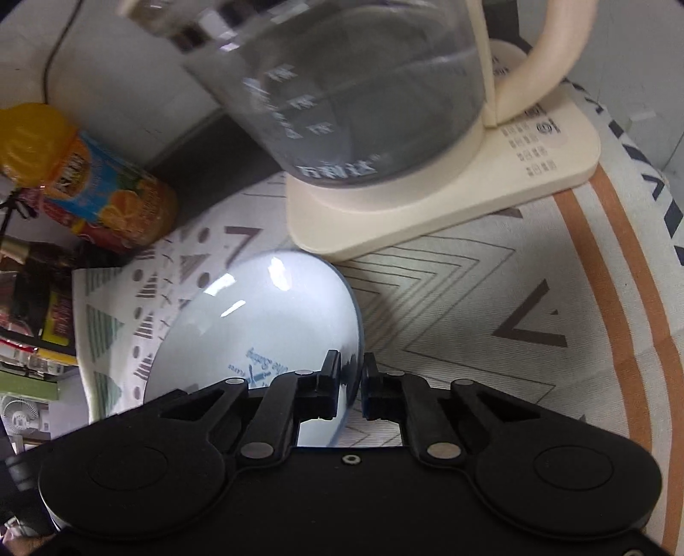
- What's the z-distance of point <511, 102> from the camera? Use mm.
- 143mm.
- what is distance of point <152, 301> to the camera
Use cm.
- 29.4cm.
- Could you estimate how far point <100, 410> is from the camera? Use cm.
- 27.8cm.
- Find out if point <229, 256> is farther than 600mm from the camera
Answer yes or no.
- No.
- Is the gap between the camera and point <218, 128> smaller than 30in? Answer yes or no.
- Yes.
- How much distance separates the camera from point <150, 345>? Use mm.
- 275mm.
